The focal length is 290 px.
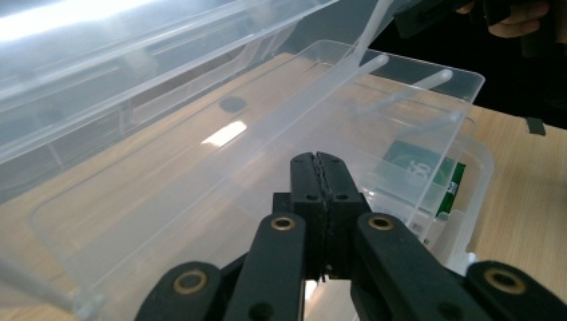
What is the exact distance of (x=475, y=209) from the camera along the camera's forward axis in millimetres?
251

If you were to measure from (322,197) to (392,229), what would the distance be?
0.02 meters

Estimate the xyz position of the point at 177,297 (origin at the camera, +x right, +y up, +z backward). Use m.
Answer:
(-0.020, -0.025, -0.053)

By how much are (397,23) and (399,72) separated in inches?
2.06

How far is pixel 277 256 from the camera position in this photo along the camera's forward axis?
6.2 centimetres

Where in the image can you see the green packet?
[420,175]

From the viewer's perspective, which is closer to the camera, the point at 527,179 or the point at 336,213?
the point at 336,213

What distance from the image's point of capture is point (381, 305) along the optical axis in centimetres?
6.7

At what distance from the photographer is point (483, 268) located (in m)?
0.06

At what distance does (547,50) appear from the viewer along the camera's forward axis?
0.29 metres

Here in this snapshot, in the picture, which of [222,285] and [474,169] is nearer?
[222,285]

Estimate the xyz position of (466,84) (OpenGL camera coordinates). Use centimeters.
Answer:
(16.8, 7.0, -26.6)

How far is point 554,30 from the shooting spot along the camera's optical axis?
0.28 m

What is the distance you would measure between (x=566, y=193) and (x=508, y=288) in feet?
1.40

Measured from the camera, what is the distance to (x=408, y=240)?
0.07m

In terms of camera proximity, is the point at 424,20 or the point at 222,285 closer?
the point at 222,285

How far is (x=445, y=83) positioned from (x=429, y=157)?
0.08 metres

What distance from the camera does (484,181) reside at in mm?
263
